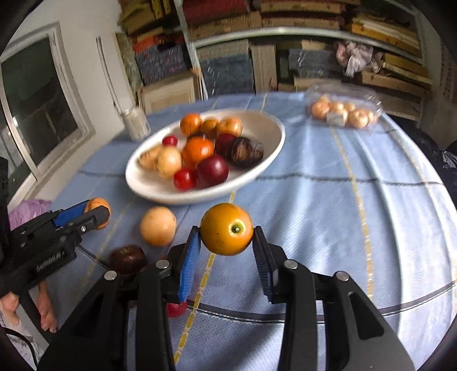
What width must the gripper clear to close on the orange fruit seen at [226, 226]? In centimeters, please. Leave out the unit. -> 3.5
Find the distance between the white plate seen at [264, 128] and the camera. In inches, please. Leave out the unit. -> 11.0
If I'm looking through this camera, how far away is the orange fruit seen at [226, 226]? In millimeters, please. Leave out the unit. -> 105
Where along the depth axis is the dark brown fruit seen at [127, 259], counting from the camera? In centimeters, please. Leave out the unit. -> 13.5
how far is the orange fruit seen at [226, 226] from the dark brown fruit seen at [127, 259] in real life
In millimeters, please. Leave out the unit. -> 106
